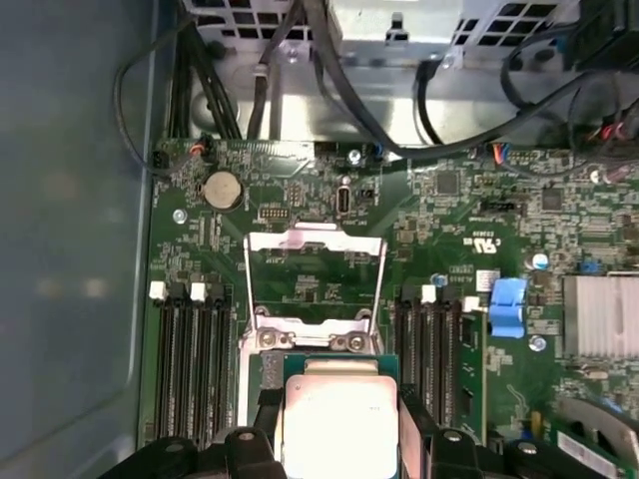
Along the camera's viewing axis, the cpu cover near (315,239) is 0.21 meters out.
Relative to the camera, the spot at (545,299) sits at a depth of 0.21 meters.
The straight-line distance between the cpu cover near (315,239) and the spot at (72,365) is 0.12 meters.
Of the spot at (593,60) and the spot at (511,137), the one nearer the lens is the spot at (593,60).
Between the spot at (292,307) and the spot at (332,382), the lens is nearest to the spot at (332,382).
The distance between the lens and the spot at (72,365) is 0.15 meters.
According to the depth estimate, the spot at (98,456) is 0.18 meters from the camera.
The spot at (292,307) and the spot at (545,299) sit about 0.14 meters from each other.
